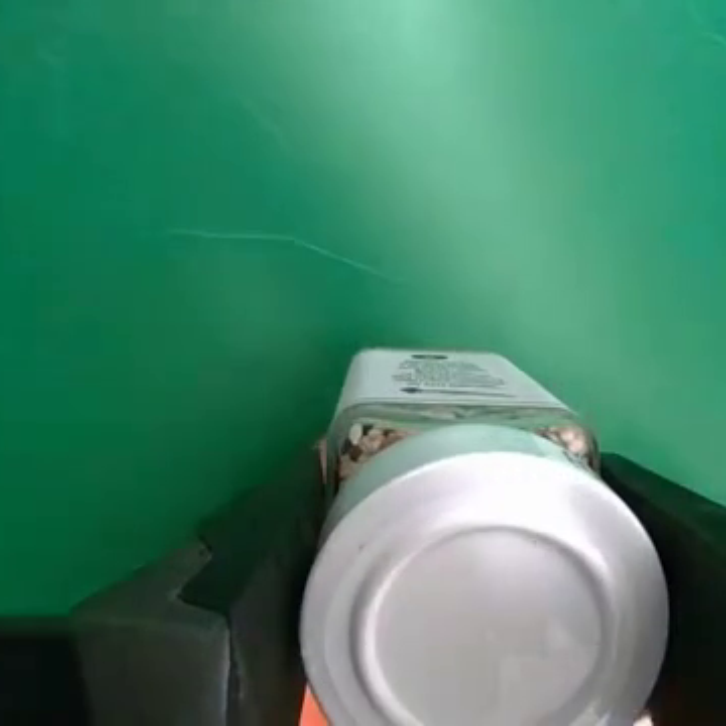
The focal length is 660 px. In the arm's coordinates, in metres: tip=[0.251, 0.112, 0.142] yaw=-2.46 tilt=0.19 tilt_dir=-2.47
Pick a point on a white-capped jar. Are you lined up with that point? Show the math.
White-capped jar: at (476, 585)
Going straight down, the gripper lands at: (464, 478)
Gap right in the image ~ -0.008 m
Gap up in the image ~ 0.008 m, after correcting for the viewing angle (in raw pixels, the point is below the landing spot)
Image right, in the arm's axes = (cos(yaw), sin(yaw)) = (cos(-2.46), sin(-2.46)) = (-0.777, -0.630)
Image up, in the arm's axes = (-sin(yaw), cos(yaw)) = (0.630, -0.777)
Move = gap right * image right + gap up * image up = -0.008 * (-0.777, -0.630) + 0.008 * (0.630, -0.777) = (0.011, -0.001) m
Goal = tip + move = (0.251, 0.112) + (0.011, -0.001) = (0.262, 0.111) m
Distance to move = sqrt(0.011**2 + (-0.001)**2) = 0.011 m
Lined up (within 0.02 m)? 0.011 < 0.02, so yes
